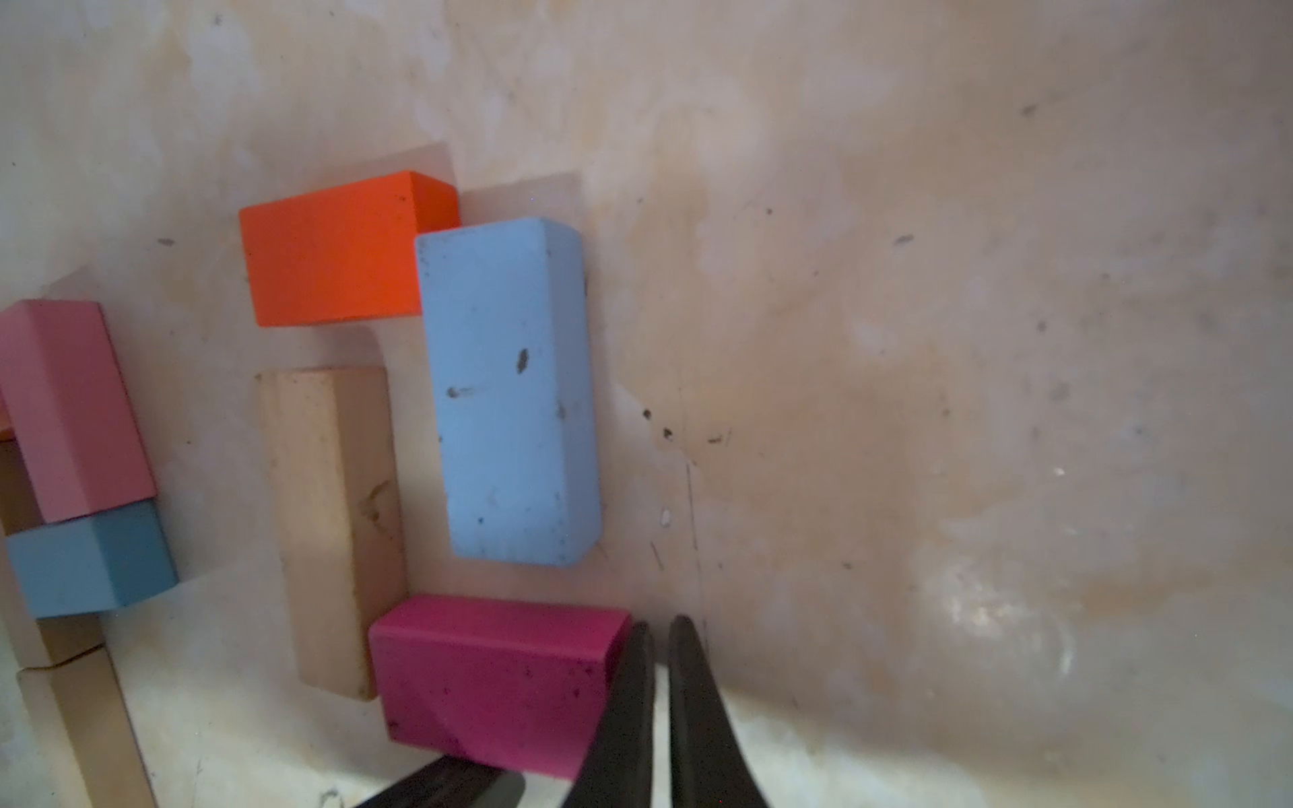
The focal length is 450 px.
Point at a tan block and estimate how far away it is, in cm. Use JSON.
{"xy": [325, 411], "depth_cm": 10.1}
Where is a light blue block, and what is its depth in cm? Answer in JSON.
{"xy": [505, 307], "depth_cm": 8.2}
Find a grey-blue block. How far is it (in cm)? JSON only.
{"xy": [123, 553], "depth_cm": 13.9}
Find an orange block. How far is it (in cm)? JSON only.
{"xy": [325, 242], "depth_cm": 9.5}
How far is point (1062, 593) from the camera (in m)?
0.074
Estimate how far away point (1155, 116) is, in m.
0.063
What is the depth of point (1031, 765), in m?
0.080
